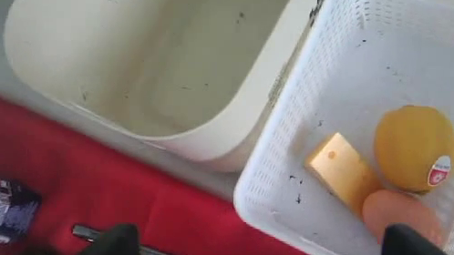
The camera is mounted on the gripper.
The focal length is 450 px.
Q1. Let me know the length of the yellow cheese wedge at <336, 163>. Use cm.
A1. 5.5 centimeters

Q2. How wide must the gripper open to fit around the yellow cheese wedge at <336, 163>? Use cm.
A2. 3.4 centimeters

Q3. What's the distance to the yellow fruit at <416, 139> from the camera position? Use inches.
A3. 12.1 inches

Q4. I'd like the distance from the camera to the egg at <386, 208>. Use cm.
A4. 32.1 centimeters

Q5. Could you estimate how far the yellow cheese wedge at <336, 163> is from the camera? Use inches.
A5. 13.1 inches

